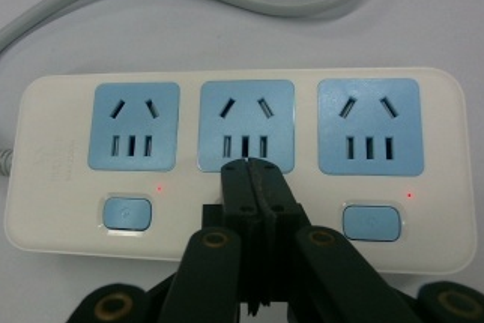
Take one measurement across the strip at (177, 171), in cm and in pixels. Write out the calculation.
True size ≈ 16.4 cm
Opposite edges: (11, 171), (471, 171)
Apparent size = 471 − 11 = 460 px
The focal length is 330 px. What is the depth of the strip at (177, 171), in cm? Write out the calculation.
Depth = focal length × true size / apparent size = 330 × 16.4 / 460 = 11.8 cm
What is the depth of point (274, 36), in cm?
15.3
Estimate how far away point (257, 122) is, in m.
0.116
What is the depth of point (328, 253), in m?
0.066
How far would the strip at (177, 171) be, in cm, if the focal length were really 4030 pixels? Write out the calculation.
Depth = focal length × true size / apparent size = 4030 × 16.4 / 460 = 143.7 cm
